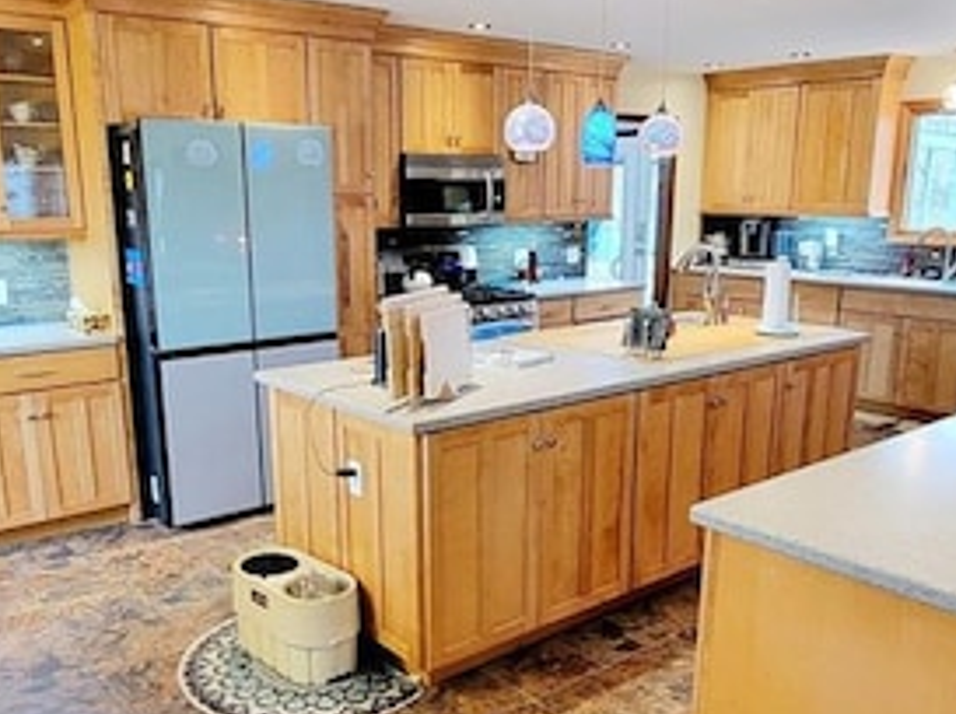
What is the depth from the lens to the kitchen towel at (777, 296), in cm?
395.1
